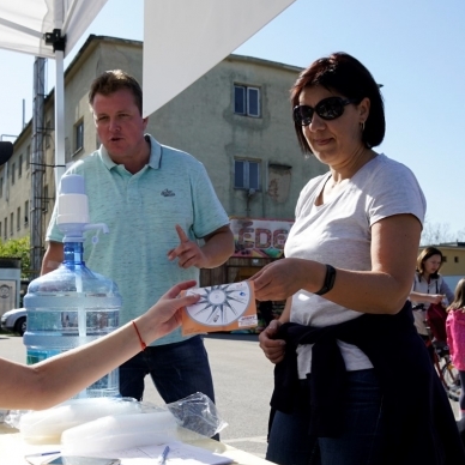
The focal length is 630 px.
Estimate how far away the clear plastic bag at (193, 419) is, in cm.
209.8
